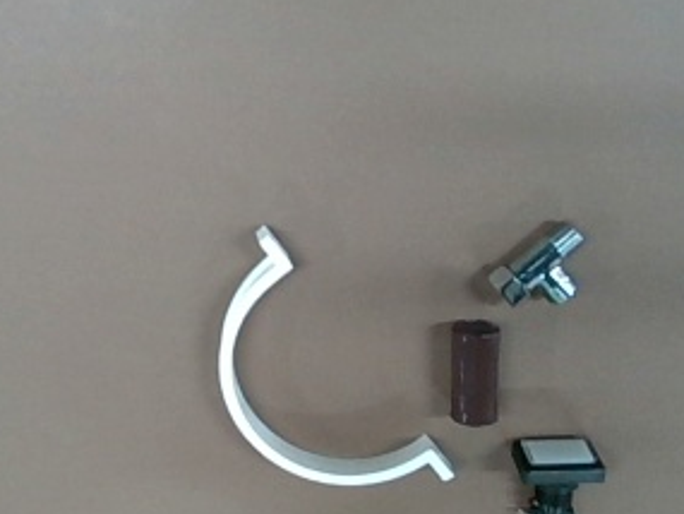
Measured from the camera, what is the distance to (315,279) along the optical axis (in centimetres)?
58.7

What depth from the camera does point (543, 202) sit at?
0.587 metres

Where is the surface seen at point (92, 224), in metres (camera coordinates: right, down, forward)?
(-0.156, -0.020, 0.566)

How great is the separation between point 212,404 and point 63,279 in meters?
0.126

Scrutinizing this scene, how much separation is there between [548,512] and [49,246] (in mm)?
364

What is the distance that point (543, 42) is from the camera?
1.847 feet

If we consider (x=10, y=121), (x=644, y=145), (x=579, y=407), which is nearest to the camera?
(x=10, y=121)

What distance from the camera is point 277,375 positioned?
0.600 m

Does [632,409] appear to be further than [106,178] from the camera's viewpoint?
Yes

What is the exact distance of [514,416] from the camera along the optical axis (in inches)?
24.41

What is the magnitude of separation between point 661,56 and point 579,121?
0.058m

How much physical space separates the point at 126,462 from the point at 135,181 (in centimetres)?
19.0

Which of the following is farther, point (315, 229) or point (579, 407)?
point (579, 407)

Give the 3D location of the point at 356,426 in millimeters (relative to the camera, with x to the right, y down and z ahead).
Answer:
(8, 111, 614)

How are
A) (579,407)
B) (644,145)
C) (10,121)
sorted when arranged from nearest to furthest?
(10,121) → (644,145) → (579,407)

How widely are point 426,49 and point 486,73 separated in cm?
3.8

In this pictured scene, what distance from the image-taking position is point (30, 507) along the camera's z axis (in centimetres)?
61.0

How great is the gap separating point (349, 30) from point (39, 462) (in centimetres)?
34.4

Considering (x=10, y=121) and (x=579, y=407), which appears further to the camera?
(x=579, y=407)

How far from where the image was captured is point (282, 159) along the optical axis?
56.6 cm

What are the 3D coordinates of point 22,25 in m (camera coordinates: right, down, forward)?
(-0.189, -0.138, 0.533)

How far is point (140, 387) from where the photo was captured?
595mm

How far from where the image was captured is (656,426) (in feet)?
2.065
